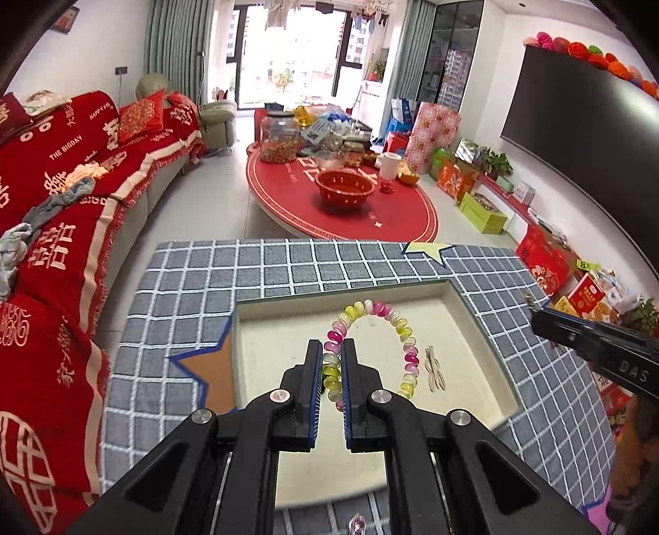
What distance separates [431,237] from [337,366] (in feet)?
2.19

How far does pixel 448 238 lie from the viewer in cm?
153.5

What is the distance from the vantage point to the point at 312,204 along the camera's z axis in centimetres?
73.1

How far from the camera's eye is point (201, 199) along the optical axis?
146.8 centimetres

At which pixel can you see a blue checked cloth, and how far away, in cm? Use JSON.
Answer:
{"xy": [288, 263], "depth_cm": 37.3}

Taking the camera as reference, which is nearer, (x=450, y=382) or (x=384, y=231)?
(x=450, y=382)

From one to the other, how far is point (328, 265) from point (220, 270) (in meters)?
0.16

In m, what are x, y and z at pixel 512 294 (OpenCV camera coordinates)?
(0.344, 0.025, 0.397)

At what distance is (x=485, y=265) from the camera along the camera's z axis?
0.44 meters

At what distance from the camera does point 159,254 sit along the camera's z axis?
13.23 inches

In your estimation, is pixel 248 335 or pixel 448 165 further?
pixel 448 165

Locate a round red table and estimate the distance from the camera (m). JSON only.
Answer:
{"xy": [343, 223], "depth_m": 0.680}

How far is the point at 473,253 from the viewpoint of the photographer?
0.46 metres

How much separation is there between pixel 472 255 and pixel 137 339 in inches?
22.84

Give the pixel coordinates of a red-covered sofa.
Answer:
(68,237)

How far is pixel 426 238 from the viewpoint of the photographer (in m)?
0.69

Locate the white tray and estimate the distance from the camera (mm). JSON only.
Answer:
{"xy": [341, 297], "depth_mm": 303}

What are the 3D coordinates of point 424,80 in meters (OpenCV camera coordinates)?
(1.159, -2.532, 2.289)

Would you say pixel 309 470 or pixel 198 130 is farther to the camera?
pixel 198 130

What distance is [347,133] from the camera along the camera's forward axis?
1074 mm

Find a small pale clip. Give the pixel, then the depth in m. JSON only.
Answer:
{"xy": [434, 373], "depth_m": 0.267}

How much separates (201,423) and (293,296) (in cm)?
22.2
